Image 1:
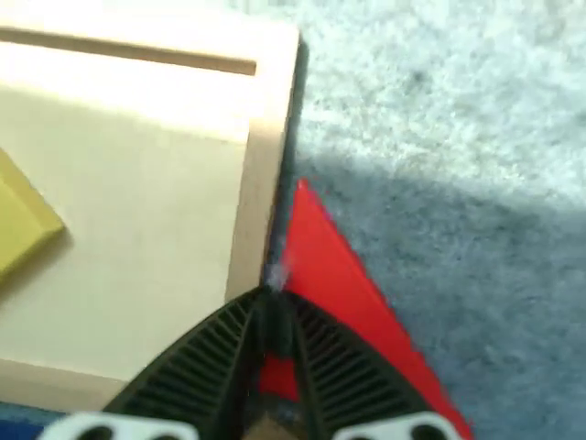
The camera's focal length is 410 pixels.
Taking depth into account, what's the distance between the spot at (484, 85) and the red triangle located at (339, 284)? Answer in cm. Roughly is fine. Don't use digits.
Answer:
seven centimetres
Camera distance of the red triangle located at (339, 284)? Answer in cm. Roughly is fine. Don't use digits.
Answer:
twelve centimetres
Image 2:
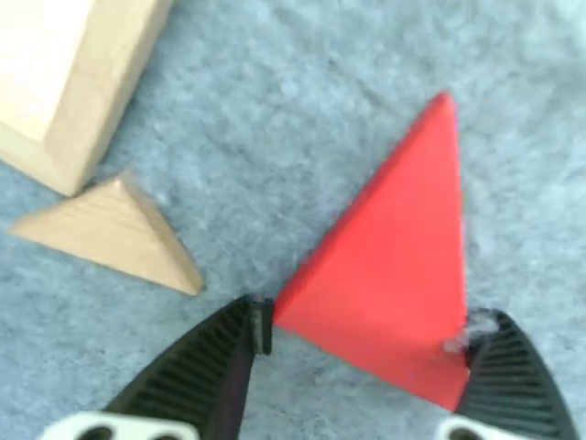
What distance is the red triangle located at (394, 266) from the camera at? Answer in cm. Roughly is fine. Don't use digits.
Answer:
nine centimetres
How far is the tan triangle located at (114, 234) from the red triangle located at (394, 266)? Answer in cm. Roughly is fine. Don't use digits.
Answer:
seven centimetres
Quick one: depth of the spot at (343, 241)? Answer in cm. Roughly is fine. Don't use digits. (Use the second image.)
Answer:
nine centimetres
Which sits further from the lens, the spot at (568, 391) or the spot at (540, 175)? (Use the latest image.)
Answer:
the spot at (568, 391)
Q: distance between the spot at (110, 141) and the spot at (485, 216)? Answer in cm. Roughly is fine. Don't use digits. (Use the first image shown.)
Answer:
eleven centimetres
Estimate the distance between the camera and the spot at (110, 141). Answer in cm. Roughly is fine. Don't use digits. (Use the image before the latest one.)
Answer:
twelve centimetres
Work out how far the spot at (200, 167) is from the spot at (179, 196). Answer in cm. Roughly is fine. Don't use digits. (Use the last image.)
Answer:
one centimetre
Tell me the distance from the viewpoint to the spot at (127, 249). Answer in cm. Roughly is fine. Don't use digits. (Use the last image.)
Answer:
ten centimetres
